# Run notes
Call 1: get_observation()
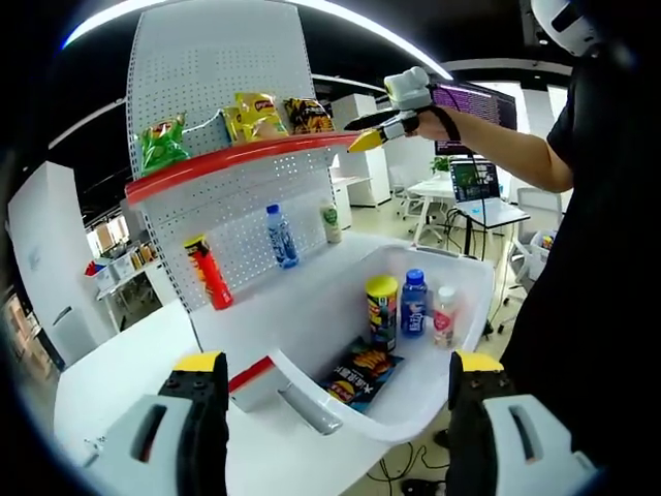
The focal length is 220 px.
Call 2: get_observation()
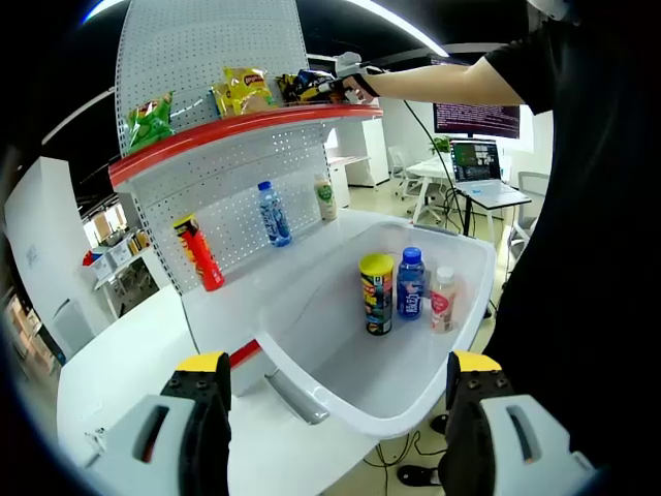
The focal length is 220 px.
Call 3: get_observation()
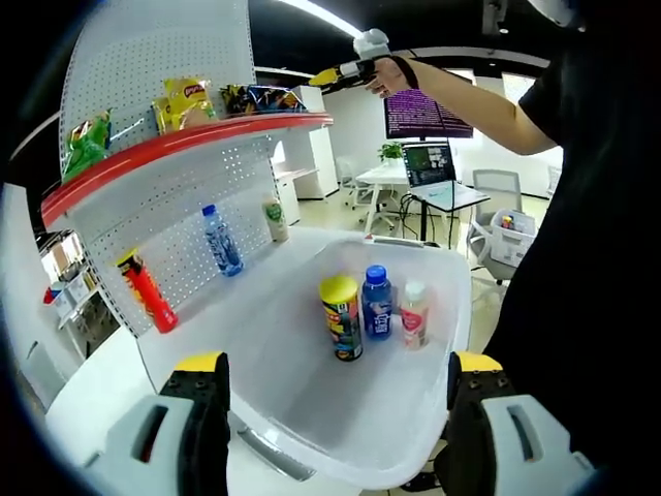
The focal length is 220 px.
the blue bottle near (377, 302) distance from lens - 0.426 m
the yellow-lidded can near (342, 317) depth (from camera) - 0.384 m
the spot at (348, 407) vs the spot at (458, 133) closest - The spot at (348, 407)
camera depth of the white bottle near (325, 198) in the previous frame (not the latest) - 0.751 m
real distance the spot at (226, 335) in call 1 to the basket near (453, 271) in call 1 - 0.552 m
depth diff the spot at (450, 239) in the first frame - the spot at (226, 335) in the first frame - 2.101 m
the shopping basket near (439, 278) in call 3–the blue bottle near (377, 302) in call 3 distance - 0.137 m
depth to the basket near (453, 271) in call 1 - 0.452 m
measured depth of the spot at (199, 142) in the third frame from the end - 0.491 m
